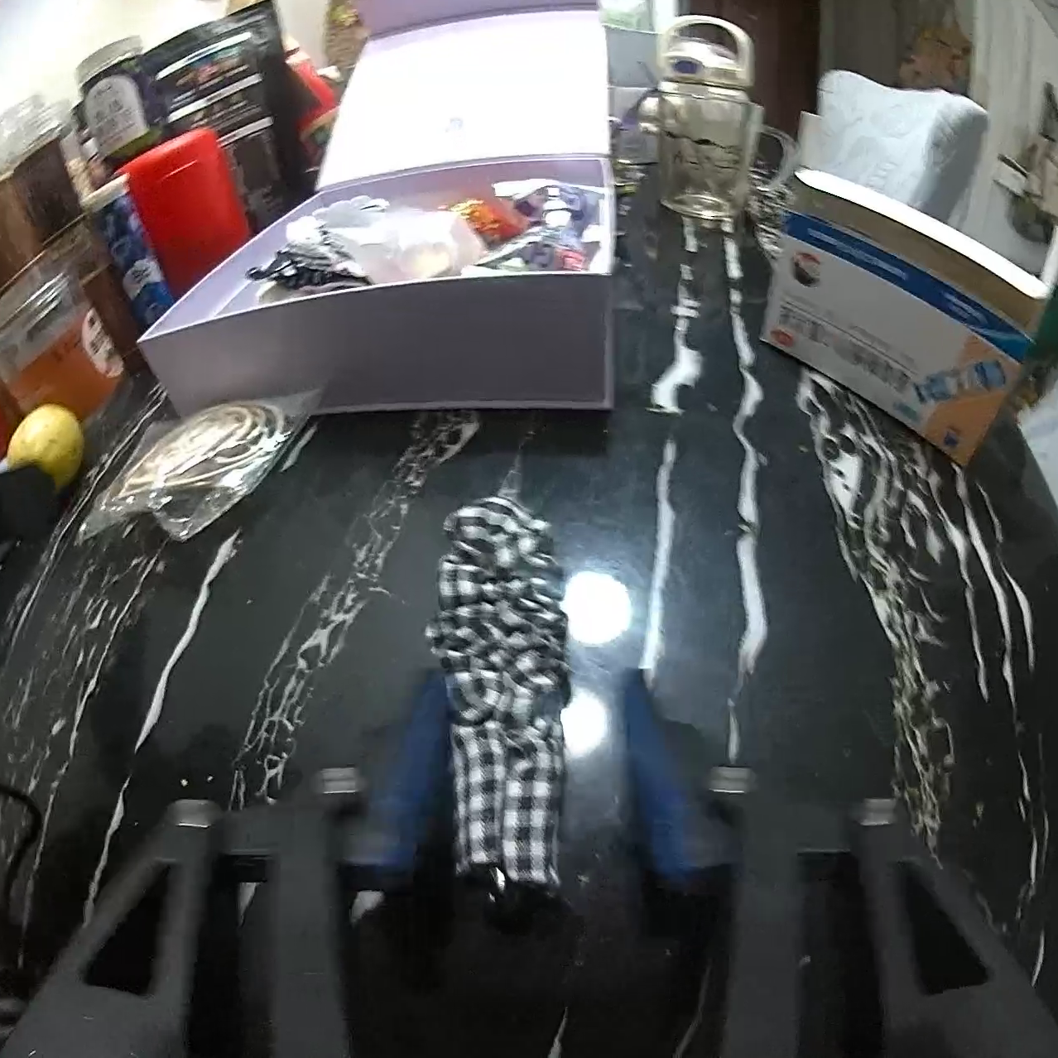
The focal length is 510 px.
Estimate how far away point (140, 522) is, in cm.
18.4
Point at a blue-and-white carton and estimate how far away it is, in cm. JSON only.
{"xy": [902, 314], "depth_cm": 15.2}
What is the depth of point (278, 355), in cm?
18.6
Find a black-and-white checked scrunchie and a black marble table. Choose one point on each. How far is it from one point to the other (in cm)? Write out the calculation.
Black-and-white checked scrunchie: at (501, 645), depth ≈ 11.4 cm
Black marble table: at (836, 645), depth ≈ 13.0 cm
Offset across the image ≈ 9.7 cm
Depth offset = 13.0 − 11.4 = 1.6 cm
Total distance = √(offset across the image² + depth offset²) = √(9.7² + 1.6²) = 9.8 cm
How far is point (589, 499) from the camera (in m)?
0.169
